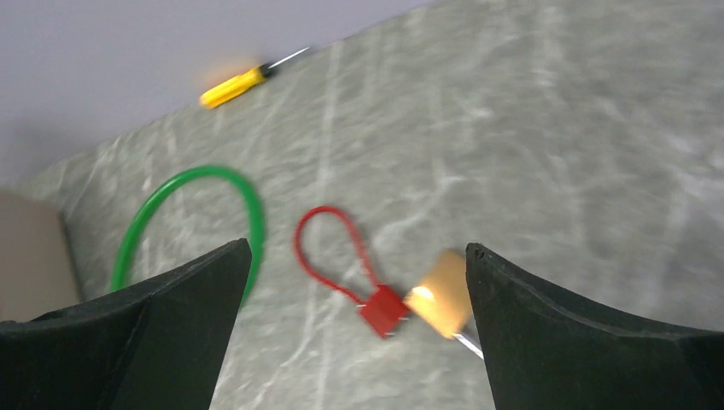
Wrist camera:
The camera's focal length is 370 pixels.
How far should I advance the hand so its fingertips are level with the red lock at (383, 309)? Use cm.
4.4
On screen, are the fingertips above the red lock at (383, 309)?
yes
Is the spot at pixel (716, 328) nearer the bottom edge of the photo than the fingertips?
yes
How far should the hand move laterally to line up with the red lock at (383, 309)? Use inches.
0.7 to the right
